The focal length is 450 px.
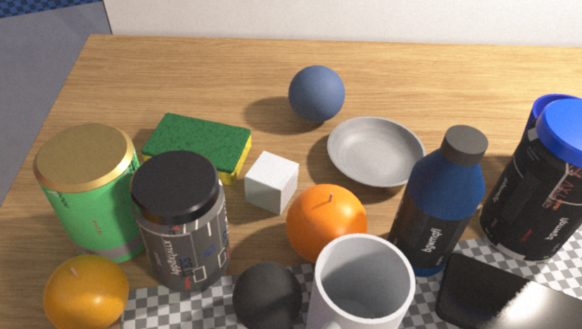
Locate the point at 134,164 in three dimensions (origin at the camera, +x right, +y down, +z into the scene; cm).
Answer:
(-12.4, 0.0, 35.8)

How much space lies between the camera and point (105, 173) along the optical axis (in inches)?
13.23

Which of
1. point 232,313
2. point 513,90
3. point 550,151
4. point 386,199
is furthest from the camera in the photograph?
point 513,90

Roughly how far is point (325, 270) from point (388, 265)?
0.046 meters

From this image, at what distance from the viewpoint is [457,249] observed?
0.434 m

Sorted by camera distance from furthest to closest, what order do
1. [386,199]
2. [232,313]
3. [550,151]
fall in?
1. [386,199]
2. [232,313]
3. [550,151]

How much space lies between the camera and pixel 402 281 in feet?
1.035

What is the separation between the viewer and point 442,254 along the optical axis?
38.5 centimetres

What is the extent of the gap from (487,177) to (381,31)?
0.388m

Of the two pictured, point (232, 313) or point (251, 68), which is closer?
point (232, 313)

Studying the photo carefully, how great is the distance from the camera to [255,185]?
436mm

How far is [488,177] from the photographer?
50.0 cm

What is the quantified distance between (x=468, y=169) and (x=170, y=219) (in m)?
0.214

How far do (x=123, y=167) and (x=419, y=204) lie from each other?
22.9 cm

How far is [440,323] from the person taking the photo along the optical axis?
1.256 feet

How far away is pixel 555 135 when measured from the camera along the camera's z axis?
34.1 centimetres

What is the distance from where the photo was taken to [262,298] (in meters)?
0.335

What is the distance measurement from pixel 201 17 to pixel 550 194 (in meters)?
0.606

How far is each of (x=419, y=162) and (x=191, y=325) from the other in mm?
228

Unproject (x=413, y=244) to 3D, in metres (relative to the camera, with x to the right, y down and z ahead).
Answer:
(0.103, 0.067, 0.383)

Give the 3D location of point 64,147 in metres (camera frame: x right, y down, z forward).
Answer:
(-0.176, -0.013, 0.352)

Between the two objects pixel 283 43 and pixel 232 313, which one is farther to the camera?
pixel 283 43

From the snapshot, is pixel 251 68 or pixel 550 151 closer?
pixel 550 151
